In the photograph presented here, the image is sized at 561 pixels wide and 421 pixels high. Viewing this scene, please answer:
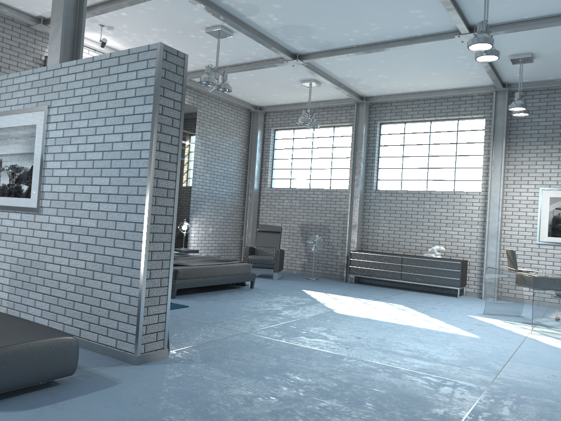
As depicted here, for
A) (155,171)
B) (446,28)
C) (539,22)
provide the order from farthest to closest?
(446,28) > (539,22) > (155,171)

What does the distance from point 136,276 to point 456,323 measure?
14.5 feet

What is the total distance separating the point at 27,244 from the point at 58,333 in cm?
179

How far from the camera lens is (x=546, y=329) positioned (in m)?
5.99

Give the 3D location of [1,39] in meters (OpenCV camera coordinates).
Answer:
(-4.08, -2.50, 7.11)

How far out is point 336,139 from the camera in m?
11.3

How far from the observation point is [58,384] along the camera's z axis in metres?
3.20

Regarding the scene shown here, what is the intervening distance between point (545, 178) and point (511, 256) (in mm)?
2791

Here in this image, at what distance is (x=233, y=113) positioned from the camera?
11616 millimetres

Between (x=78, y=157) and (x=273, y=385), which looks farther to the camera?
(x=78, y=157)

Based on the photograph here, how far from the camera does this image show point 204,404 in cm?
302

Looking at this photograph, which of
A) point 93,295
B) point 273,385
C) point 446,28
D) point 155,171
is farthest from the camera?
point 446,28

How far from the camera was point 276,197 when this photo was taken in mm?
11901

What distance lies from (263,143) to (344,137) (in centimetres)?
215

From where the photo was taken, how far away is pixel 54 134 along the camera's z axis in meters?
4.50

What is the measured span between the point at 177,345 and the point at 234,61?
5.87 meters

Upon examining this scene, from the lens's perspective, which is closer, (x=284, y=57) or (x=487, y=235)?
(x=284, y=57)

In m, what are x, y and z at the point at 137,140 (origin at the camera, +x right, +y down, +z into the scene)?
(-1.14, -0.56, 3.87)

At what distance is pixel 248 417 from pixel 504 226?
764cm

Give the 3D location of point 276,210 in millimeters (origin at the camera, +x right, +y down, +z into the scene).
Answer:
(-87, 7, 11875)

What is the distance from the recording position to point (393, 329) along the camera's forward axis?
5.70m

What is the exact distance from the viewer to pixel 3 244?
4879 millimetres

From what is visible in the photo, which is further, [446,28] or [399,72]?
[399,72]
